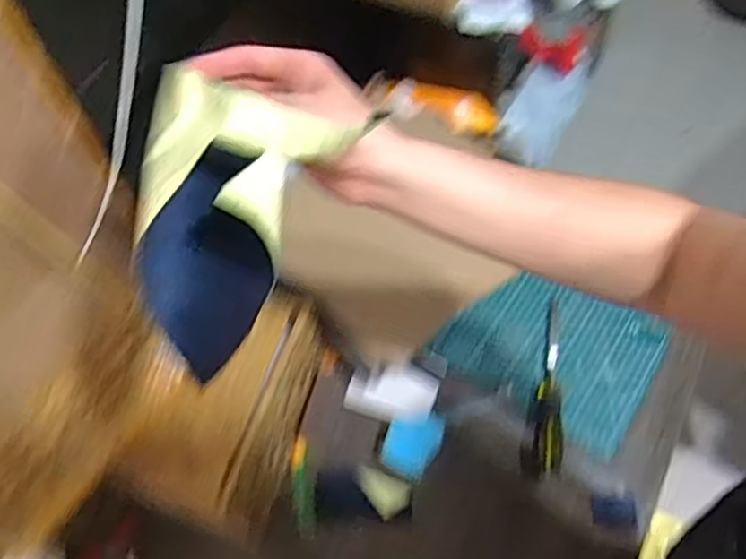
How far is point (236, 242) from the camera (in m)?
0.32
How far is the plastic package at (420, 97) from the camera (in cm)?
131.5
